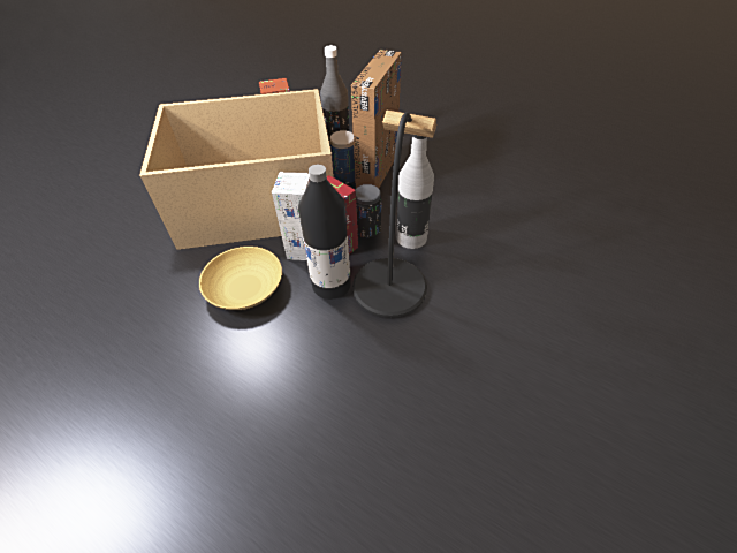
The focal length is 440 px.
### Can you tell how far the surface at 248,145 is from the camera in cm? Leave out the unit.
121.3

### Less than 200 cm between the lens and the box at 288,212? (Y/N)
Y

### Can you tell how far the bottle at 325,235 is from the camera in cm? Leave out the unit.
81.6

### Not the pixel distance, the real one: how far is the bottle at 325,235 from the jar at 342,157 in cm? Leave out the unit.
41.6

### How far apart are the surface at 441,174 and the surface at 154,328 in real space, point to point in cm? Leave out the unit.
84.3

